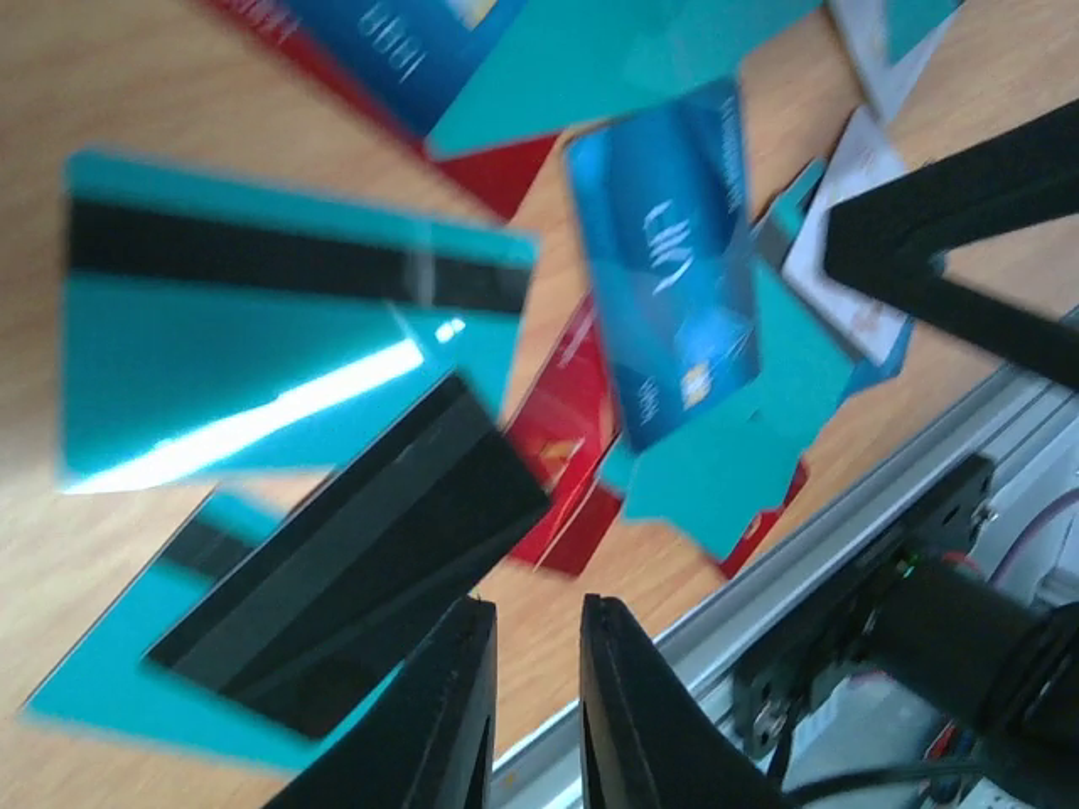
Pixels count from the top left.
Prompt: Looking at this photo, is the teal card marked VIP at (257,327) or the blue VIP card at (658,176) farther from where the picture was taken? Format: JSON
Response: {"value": "blue VIP card"}

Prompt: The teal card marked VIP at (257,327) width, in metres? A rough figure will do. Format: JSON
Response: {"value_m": 0.05}

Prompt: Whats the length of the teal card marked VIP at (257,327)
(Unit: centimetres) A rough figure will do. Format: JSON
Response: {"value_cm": 8}

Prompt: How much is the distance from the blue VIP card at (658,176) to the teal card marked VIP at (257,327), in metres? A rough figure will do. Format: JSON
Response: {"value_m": 0.10}

